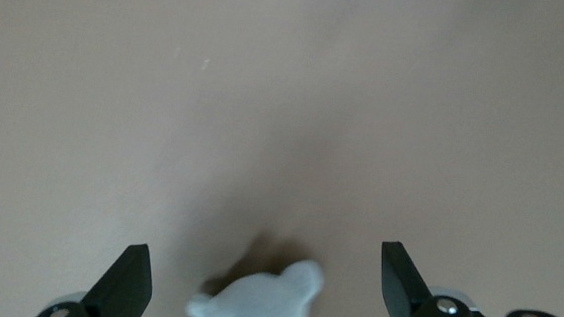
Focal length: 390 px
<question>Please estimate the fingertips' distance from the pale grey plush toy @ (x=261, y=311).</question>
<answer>About 18.4 cm straight-line.</answer>
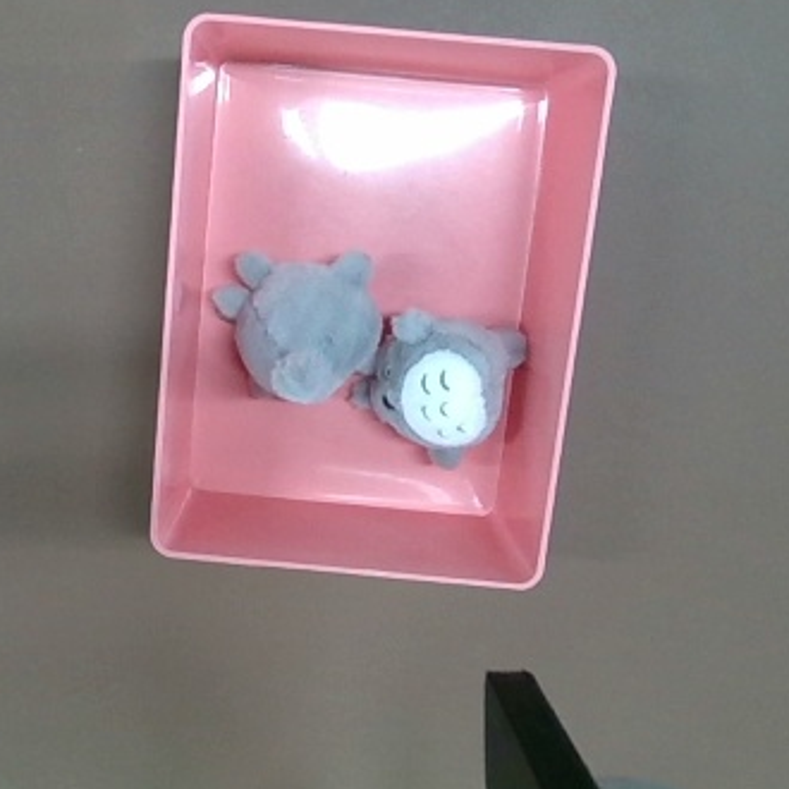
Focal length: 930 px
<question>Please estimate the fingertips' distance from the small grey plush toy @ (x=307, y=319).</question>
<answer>About 41.8 cm straight-line.</answer>
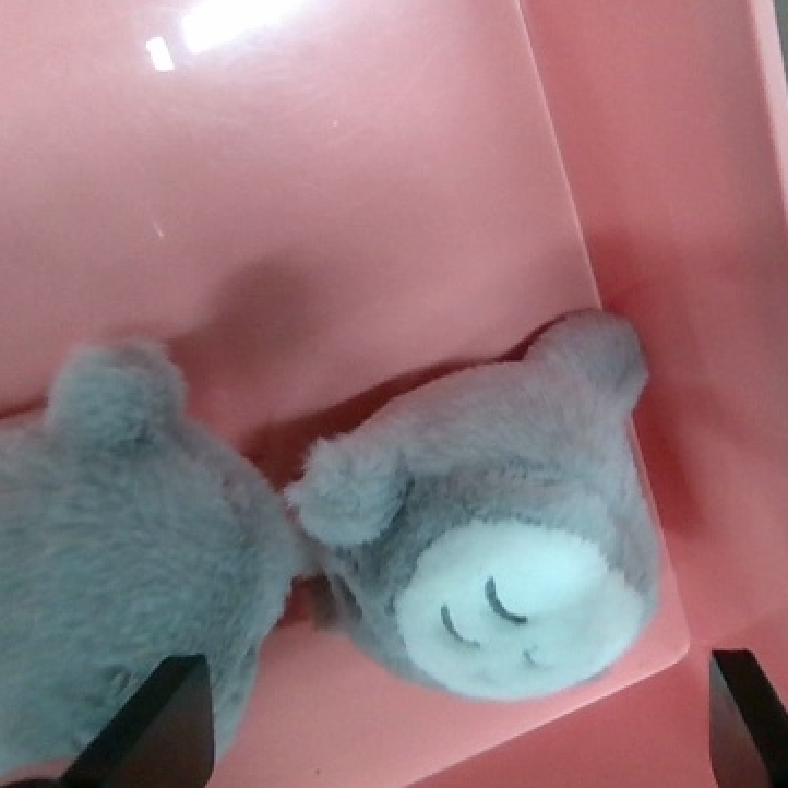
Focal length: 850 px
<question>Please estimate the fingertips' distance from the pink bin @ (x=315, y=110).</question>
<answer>About 13.2 cm straight-line.</answer>
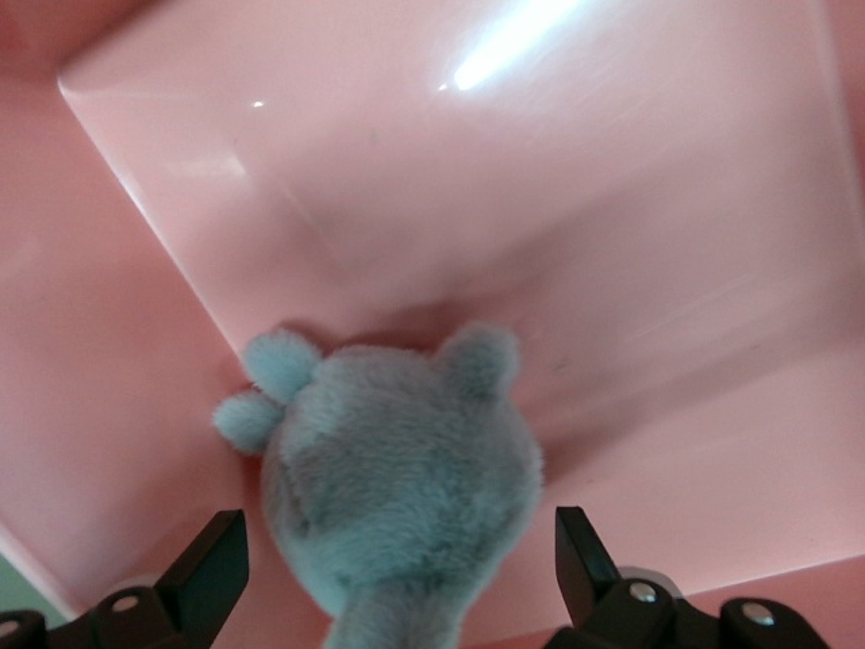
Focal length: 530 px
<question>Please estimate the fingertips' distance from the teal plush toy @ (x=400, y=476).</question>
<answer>About 2.8 cm straight-line.</answer>
